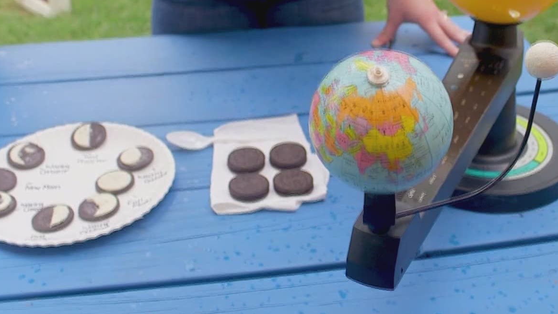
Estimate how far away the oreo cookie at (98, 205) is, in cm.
79.2
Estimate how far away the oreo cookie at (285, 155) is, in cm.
87.2
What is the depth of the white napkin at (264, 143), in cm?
89.9
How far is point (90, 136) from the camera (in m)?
0.916
